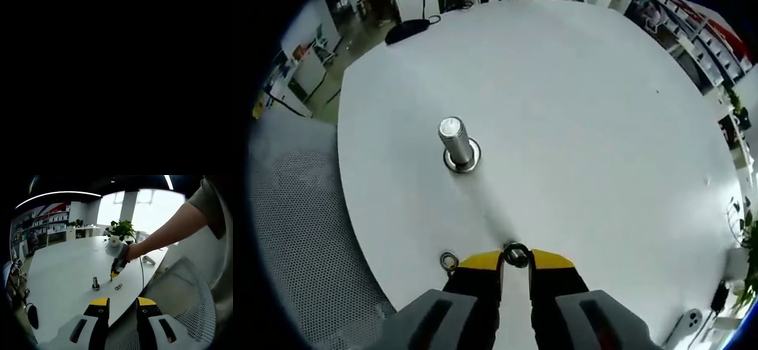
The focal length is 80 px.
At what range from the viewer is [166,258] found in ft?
7.112

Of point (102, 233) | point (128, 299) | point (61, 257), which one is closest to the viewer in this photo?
point (128, 299)

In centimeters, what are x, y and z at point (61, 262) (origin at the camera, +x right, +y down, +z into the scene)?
(-47.4, -1.3, 47.2)

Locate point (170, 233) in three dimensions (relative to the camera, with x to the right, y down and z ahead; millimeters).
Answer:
(159, -97, 196)

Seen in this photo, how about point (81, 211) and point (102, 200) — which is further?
point (81, 211)

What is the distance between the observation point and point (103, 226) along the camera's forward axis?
3680 mm

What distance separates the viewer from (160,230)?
0.218 metres

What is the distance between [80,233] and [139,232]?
323.6 centimetres

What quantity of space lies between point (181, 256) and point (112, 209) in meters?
3.548

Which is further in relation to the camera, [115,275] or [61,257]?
[61,257]

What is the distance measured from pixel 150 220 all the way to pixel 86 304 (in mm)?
2859

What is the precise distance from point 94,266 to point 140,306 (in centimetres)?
47.6

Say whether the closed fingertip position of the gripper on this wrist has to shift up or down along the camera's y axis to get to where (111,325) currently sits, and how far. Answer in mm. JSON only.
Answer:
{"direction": "down", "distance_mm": 170}

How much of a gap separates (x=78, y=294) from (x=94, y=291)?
0.266 feet

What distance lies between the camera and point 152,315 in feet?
0.206

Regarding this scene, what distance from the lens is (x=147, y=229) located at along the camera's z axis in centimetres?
243.5

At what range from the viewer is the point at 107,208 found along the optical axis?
126.41 inches

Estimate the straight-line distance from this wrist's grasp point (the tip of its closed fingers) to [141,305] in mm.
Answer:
50

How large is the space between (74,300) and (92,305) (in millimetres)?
266

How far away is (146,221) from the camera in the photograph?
237.0 cm

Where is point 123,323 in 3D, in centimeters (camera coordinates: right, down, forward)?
(0.9, 22.7, 22.8)

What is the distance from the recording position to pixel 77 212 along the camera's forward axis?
3.669 m

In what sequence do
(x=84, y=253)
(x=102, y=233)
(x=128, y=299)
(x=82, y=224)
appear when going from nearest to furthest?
(x=128, y=299)
(x=84, y=253)
(x=82, y=224)
(x=102, y=233)

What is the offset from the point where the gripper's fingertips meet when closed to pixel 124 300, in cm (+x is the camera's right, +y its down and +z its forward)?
(1.7, 11.4, 19.6)

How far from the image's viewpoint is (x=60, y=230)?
6.684 ft

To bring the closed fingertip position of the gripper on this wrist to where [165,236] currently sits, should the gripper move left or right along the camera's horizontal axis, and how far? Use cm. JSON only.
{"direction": "right", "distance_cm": 14.8}

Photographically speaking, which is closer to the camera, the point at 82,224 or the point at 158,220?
the point at 158,220
